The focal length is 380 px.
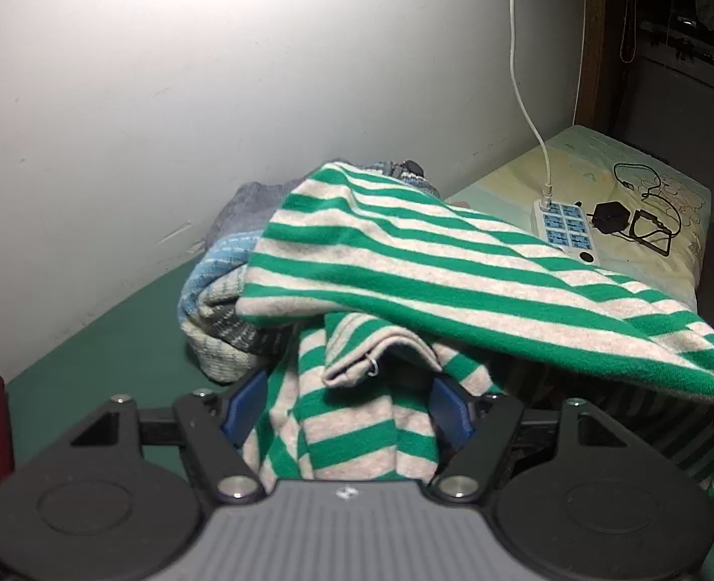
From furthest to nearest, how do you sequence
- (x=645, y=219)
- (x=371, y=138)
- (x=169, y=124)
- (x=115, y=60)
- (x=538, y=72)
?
(x=538, y=72)
(x=645, y=219)
(x=371, y=138)
(x=169, y=124)
(x=115, y=60)

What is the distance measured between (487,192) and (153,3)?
0.600 metres

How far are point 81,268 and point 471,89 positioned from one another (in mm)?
630

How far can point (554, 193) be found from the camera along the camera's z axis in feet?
2.081

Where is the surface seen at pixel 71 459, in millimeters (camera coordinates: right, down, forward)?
(-59, 35, 55)

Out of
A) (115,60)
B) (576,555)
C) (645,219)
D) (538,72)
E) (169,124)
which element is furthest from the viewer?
(538,72)

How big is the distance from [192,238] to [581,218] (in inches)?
22.21

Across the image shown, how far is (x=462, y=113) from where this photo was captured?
57.6 cm

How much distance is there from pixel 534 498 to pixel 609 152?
104.0cm

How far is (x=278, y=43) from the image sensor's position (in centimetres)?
32.7

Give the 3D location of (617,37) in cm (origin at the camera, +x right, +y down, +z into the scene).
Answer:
(87.7, -83.7, 80.8)

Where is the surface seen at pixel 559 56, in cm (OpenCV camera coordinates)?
(52.2, -59.4, 72.2)

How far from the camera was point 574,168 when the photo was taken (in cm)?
70.6

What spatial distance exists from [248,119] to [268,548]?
0.393 meters

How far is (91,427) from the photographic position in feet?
0.236

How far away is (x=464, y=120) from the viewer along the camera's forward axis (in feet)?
1.930

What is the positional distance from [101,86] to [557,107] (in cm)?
102.1

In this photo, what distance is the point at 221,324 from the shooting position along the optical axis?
25.6 cm

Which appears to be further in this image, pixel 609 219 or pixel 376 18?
pixel 609 219

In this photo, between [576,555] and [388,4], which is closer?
[576,555]

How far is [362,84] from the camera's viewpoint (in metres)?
0.423

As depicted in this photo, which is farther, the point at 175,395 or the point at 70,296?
the point at 70,296

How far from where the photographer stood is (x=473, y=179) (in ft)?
2.304
